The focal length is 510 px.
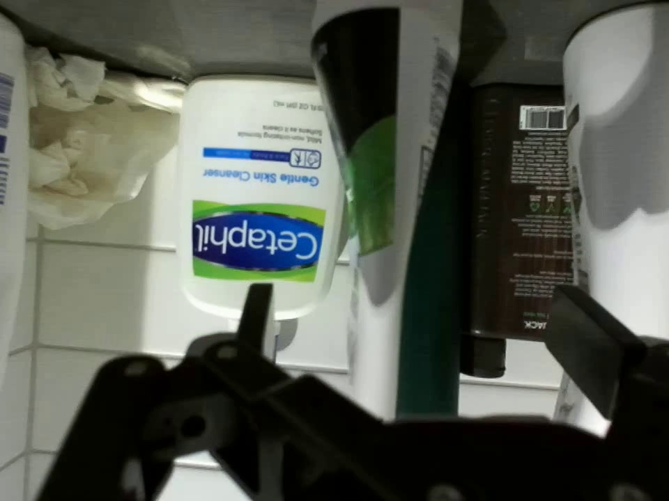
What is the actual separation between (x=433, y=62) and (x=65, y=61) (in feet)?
0.715

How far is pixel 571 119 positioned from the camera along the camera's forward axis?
0.720ft

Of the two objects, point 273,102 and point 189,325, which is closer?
point 273,102

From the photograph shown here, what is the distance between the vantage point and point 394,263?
13.9cm

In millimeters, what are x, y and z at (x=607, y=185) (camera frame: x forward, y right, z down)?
(192, 101, -24)

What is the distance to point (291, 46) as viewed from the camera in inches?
9.86

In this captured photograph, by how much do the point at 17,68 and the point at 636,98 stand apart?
0.864 ft

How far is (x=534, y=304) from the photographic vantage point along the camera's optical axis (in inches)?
11.31

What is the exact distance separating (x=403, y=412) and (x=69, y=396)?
24.2 centimetres

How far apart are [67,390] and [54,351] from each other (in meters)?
0.030

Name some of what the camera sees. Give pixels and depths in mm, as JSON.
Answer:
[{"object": "plain white container", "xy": [639, 181], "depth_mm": 184}, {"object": "Cetaphil bottle", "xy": [254, 140], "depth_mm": 294}, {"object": "brown bottle", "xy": [516, 229], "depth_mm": 287}, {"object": "crumpled wrapper", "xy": [87, 160], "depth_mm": 300}]

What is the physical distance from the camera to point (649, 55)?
0.187 meters

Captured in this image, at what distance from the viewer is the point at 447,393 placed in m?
0.282

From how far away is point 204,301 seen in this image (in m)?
0.300

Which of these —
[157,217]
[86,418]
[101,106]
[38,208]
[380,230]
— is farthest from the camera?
[157,217]

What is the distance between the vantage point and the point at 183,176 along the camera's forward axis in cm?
30.5

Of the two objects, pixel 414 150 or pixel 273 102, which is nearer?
pixel 414 150

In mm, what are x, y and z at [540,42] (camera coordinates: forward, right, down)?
(228, 90, -92)
